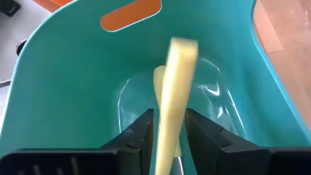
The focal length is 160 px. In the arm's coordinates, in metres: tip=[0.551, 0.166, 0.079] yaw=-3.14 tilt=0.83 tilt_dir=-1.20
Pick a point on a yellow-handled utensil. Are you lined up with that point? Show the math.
Yellow-handled utensil: pixel (173, 97)
Spot straight below the gripper: (171, 115)
Gap right in the image ≈ 0.006 m
Gap up in the image ≈ 0.008 m
Image right, in the arm's axes = (cos(yaw), sin(yaw)) = (cos(-3.14), sin(-3.14)) = (-1.000, -0.002)
Image up, in the arm's axes = (-sin(yaw), cos(yaw)) = (0.002, -1.000)
Move = gap right × image right + gap up × image up = 0.006 × (-1.000, -0.002) + 0.008 × (0.002, -1.000) = (-0.006, -0.008) m
Goal = tip + move = (0.551, 0.166) + (-0.006, -0.008) = (0.545, 0.158) m
Distance to move = √((-0.006)² + (-0.008)²) = 0.010 m
Lined up (within 0.02 m)? 0.010 < 0.02, so yes
